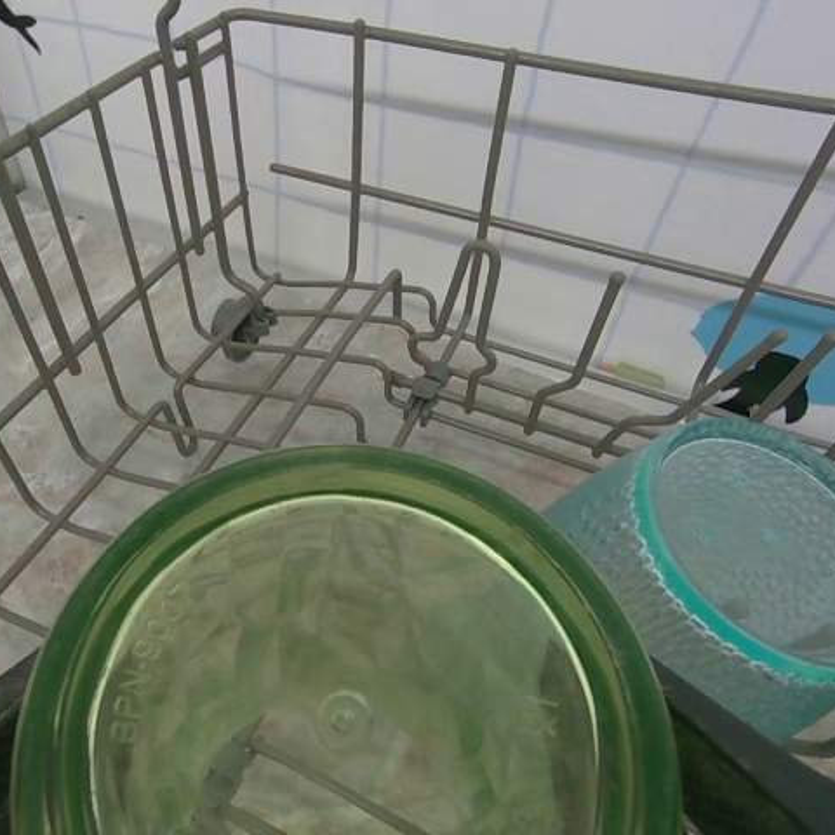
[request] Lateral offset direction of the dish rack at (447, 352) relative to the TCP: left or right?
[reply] My answer: right.
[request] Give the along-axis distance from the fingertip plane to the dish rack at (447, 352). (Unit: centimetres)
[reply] Roughly 23.6cm ahead of the tips.
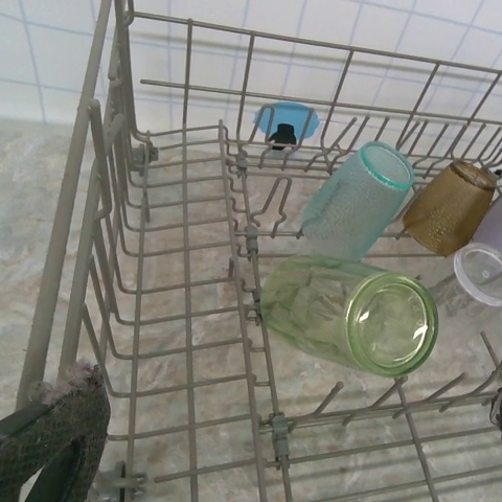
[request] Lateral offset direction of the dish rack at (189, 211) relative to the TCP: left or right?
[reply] My answer: left.
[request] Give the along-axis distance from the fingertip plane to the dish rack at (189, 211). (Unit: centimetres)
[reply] Roughly 35.5cm ahead of the tips.
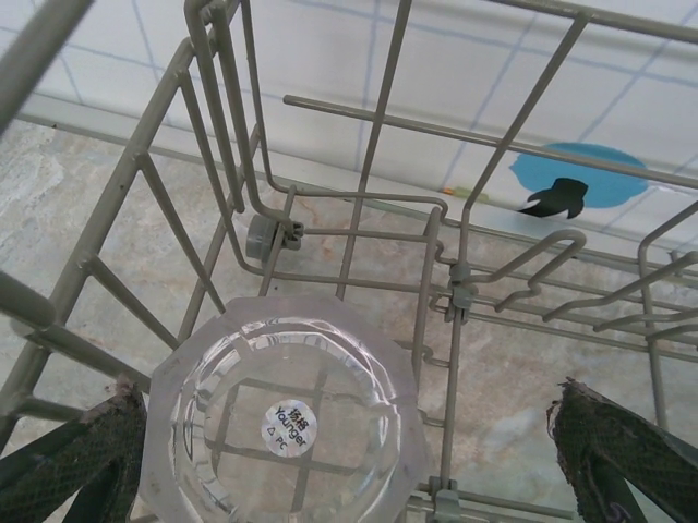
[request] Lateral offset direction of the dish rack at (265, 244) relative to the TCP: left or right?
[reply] My answer: left.
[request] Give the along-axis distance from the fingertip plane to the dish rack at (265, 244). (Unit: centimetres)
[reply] Roughly 16.2cm ahead of the tips.
